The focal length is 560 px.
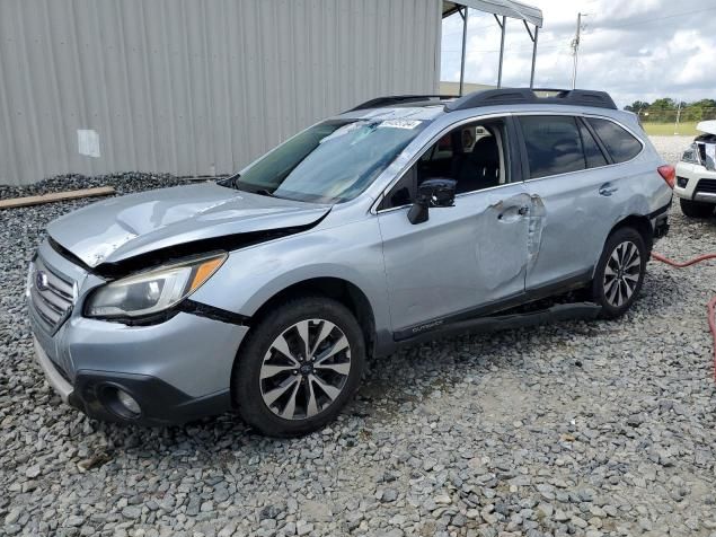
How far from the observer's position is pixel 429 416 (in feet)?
10.2

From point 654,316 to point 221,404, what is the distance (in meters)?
3.73

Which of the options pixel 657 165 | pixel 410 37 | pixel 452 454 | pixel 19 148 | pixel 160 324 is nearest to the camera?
pixel 160 324

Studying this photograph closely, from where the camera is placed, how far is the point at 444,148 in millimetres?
3407

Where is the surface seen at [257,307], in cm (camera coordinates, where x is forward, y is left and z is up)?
(254, 46, -18)

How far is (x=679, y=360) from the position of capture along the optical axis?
12.6 feet

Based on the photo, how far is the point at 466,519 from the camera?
2.35 metres

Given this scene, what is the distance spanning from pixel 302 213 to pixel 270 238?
26cm

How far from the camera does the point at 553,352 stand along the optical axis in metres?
3.94

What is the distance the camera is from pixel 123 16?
324 inches

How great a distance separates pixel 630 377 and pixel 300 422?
2.18m

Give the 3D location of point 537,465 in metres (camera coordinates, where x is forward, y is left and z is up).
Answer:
(2.69, -0.87, -0.95)

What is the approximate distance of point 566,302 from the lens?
443 centimetres

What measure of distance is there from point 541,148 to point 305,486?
2.70 meters

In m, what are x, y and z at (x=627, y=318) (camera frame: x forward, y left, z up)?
(4.57, -2.21, -0.41)

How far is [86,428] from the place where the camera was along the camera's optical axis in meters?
2.91

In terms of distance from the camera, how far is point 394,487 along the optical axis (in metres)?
2.54

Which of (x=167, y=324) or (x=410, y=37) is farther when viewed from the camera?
(x=410, y=37)

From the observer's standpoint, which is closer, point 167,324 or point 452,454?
point 167,324

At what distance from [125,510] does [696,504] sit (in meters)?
2.48

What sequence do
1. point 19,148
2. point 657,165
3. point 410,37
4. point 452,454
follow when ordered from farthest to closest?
1. point 410,37
2. point 19,148
3. point 657,165
4. point 452,454

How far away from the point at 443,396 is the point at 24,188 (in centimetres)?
716

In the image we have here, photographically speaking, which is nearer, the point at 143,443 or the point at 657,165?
the point at 143,443
